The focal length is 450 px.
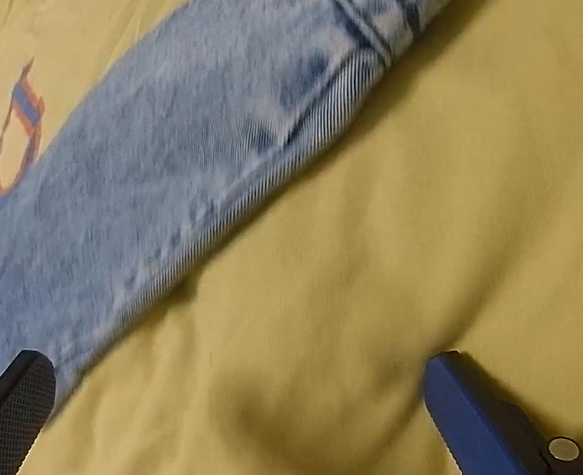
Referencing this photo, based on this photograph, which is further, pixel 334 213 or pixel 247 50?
pixel 247 50

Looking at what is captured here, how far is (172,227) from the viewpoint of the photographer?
18.5 cm

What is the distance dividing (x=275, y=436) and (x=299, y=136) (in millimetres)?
103

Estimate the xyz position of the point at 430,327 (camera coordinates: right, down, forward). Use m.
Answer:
(0.039, 0.025, 0.120)

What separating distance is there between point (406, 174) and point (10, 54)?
2.636 ft

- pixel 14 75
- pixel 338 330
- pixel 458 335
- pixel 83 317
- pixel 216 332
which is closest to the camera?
pixel 458 335

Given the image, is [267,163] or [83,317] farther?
[83,317]

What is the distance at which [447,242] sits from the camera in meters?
0.124

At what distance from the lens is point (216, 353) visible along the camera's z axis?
161 mm

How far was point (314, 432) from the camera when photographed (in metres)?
0.130

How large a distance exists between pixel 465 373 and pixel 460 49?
10.4 centimetres

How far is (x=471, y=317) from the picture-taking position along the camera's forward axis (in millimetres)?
114

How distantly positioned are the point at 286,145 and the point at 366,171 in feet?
0.108

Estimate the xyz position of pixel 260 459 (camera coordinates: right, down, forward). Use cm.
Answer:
(-0.9, 7.4, 13.6)

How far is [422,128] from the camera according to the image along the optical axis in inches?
5.45

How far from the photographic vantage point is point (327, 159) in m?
0.157

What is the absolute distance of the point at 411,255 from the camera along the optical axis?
12.9cm

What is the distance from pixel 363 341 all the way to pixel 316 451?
3.7 centimetres

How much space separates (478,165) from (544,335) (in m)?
0.052

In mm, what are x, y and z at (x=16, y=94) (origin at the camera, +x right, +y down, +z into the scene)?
(-355, -186, 485)

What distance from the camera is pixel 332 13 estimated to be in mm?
151

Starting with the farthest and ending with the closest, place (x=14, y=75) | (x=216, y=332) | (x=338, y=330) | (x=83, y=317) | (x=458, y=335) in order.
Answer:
(x=14, y=75), (x=83, y=317), (x=216, y=332), (x=338, y=330), (x=458, y=335)

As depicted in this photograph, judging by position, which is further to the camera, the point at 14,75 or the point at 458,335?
the point at 14,75
